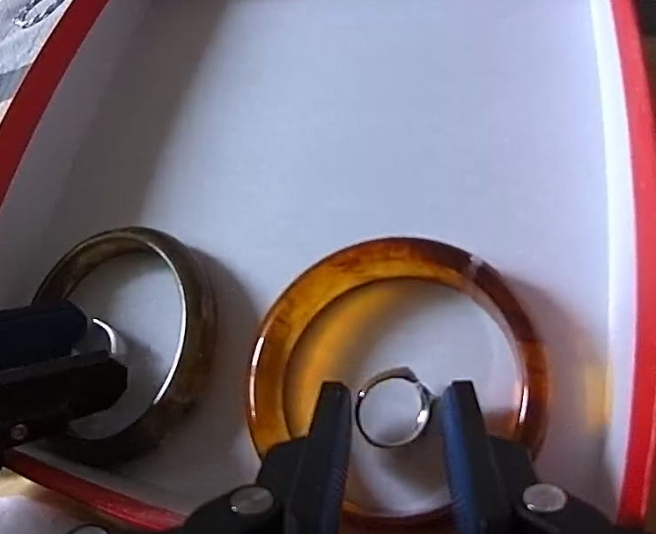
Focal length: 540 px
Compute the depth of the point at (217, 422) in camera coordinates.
5.6 in
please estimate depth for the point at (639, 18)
6.3 in
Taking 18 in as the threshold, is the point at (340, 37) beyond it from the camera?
nope
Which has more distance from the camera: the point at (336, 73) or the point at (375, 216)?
the point at (336, 73)
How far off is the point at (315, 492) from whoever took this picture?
3.3 in
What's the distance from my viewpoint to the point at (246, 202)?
6.6 in
